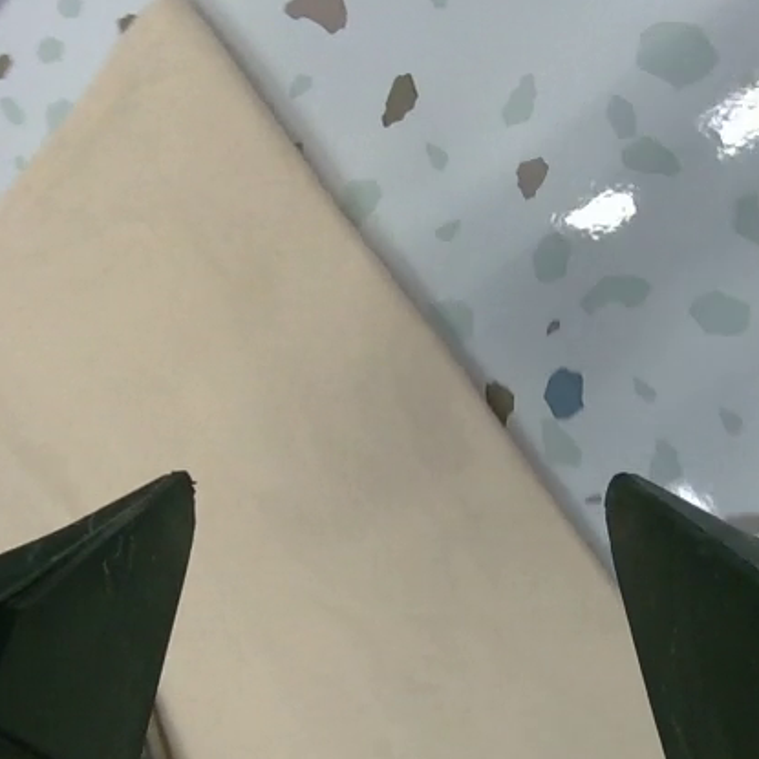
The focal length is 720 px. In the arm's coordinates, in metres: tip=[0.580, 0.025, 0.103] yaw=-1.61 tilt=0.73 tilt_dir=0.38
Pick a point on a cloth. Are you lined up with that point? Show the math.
Cloth: at (401, 655)
Where the gripper would land if lowered straight down: (492, 407)
Gap right in the picture ≈ -0.033 m
Gap up in the picture ≈ -0.096 m
Picture right, in the arm's axes = (cos(yaw), sin(yaw)) = (cos(-1.61), sin(-1.61)) = (-0.039, -0.999)
Picture up, in the arm's axes = (-sin(yaw), cos(yaw)) = (0.999, -0.039)
Move = gap right × picture right + gap up × picture up = -0.033 × (-0.039, -0.999) + (-0.096) × (0.999, -0.039) = (-0.095, 0.037) m
Target = tip + move = (0.580, 0.025) + (-0.095, 0.037) = (0.485, 0.062) m
Length of the move = √((-0.095)² + 0.037²) = 0.102 m
Lined up (within 0.02 m)? 0.102 ≥ 0.02, so no
